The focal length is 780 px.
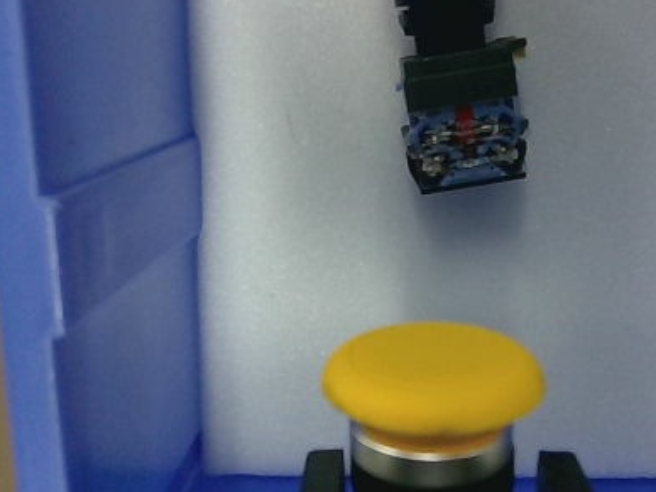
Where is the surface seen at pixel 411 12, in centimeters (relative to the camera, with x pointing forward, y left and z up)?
(22.2, -2.4, 6.7)

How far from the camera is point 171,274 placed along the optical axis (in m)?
0.247

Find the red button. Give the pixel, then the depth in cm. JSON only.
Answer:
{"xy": [452, 60], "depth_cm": 22.2}

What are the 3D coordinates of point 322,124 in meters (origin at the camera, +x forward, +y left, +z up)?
(0.260, 0.002, 0.040)

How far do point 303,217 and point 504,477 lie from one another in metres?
0.147

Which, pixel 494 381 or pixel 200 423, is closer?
pixel 494 381

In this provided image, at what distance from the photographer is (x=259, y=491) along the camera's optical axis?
28.4 cm

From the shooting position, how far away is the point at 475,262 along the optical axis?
0.266 meters

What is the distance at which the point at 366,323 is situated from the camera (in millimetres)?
275

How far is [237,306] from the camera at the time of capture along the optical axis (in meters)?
0.278

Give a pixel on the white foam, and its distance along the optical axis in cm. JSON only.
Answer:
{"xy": [286, 144], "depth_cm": 26.3}

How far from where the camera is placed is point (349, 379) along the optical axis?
13.8cm

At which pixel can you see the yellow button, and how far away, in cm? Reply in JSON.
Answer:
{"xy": [433, 389], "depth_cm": 13.2}

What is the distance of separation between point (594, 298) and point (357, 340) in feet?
0.466

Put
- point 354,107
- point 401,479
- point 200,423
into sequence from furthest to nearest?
point 200,423 > point 354,107 > point 401,479

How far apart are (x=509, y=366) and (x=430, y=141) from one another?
0.338 feet

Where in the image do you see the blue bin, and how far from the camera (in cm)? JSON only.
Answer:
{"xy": [98, 161], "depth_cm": 19.2}

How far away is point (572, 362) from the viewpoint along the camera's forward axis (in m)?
0.270

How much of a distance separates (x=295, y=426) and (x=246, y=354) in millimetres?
32

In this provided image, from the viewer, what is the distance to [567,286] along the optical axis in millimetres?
265

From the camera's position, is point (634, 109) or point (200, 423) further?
point (200, 423)
